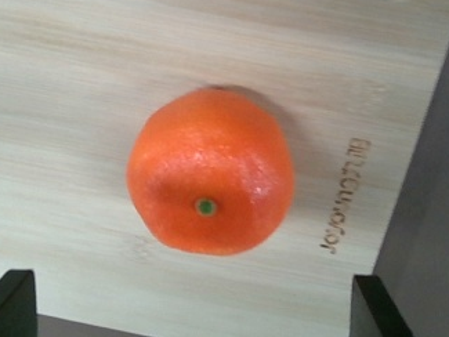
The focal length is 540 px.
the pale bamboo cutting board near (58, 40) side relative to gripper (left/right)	left
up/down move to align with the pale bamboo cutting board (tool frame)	up: 8.3 cm
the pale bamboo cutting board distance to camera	25.7 cm
